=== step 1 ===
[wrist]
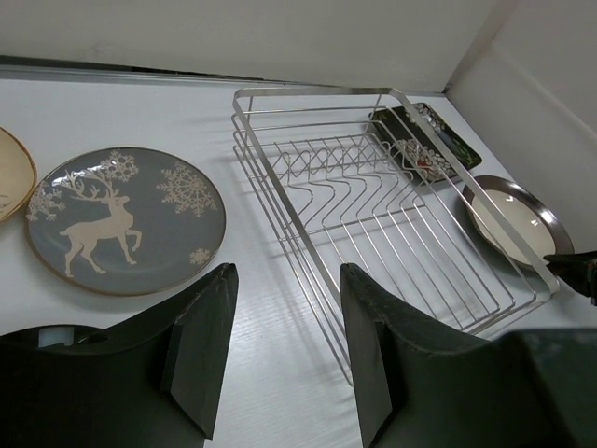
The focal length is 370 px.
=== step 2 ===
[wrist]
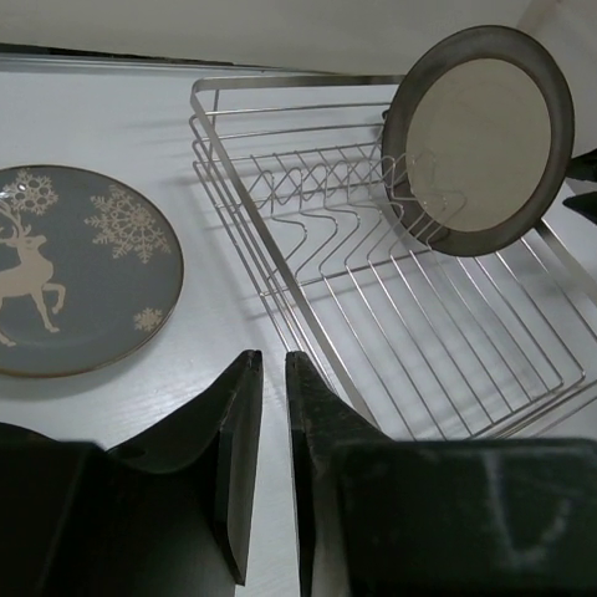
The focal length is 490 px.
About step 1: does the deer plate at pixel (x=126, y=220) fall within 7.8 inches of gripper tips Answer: No.
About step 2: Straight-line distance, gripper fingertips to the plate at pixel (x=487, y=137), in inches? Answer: 16.6 inches.
